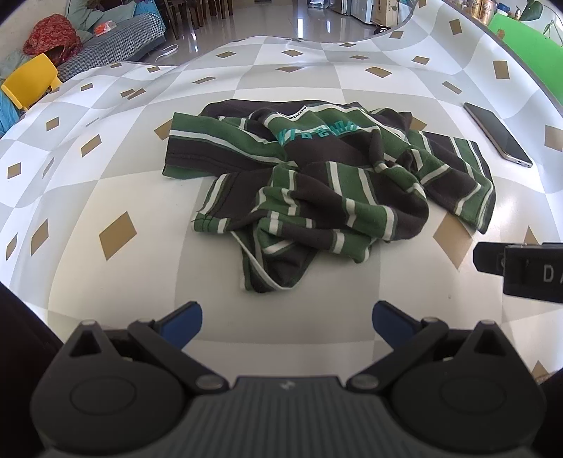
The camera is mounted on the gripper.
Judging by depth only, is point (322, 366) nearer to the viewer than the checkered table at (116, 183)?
Yep.
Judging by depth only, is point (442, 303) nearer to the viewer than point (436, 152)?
Yep.
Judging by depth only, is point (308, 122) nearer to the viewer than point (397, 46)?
Yep.
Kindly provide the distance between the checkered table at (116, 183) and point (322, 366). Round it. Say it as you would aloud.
Thirty-two centimetres.
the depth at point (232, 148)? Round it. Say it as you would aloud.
Twenty-four centimetres.
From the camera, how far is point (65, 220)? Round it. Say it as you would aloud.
Twenty-five centimetres.
